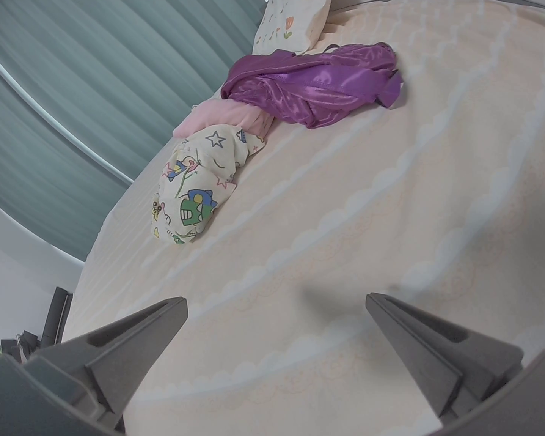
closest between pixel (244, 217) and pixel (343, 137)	pixel (343, 137)
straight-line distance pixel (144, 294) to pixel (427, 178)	40 centimeters
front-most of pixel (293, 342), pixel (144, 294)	pixel (293, 342)
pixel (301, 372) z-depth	11 centimeters
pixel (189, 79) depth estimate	115 centimeters
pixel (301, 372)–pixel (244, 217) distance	17 centimeters
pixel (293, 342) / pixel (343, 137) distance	20 centimeters
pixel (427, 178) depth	12 centimeters
